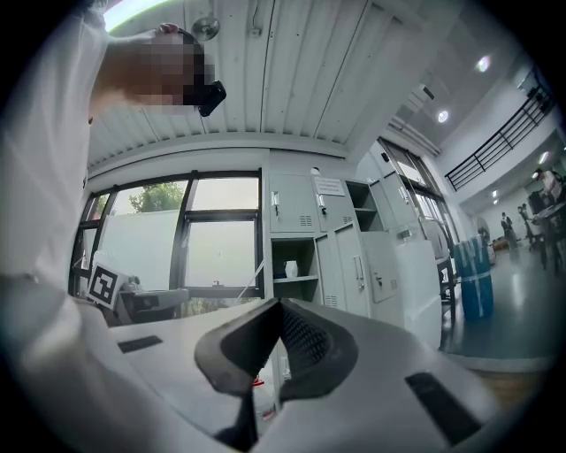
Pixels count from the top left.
The distance from the camera to the point at <161, 254> minus the distance to the cup seen at <291, 269> comes out to 0.44m.
The distance from the camera to the point at <230, 168> minus the distance to the point at <312, 308> comes out to 1.55m.
The distance from the camera to the point at <185, 193> minus the distance to the point at <401, 234> comes out to 0.41m.
The estimated distance from the point at <185, 193> to the cup seen at <291, 269> is 1.57m.
Subtracting the depth of the point at <368, 130> from that of the point at <394, 147> gives 1.78m.
Straight-line distance, the point at <230, 168> to the point at <161, 254>: 1.35m.
